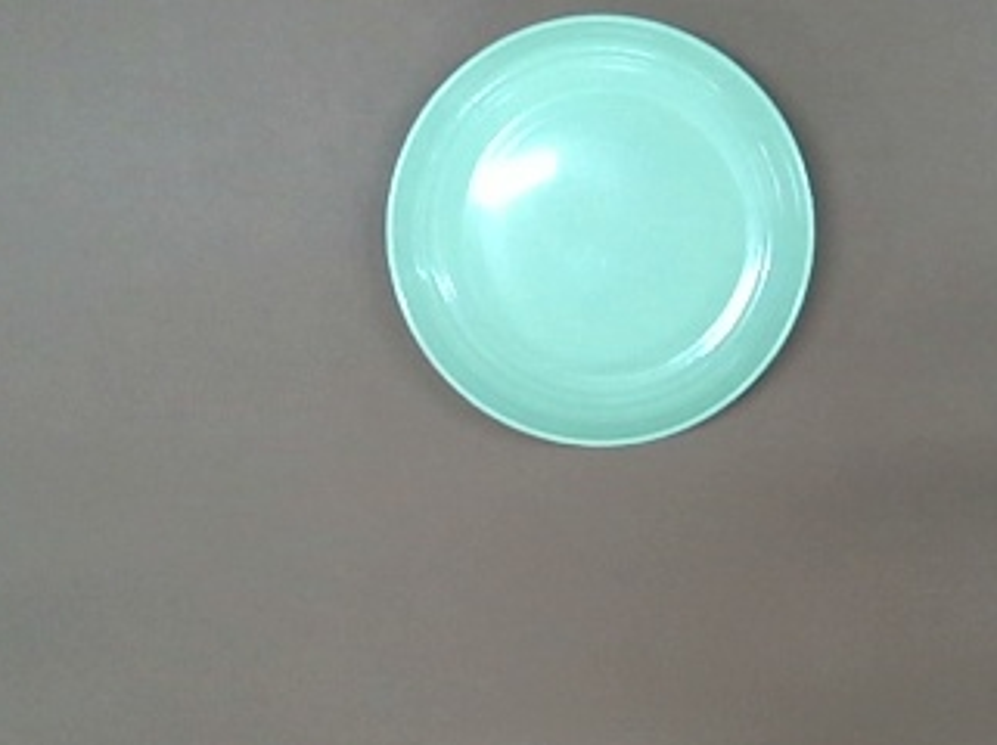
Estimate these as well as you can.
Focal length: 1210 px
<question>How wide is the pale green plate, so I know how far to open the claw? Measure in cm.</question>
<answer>20</answer>
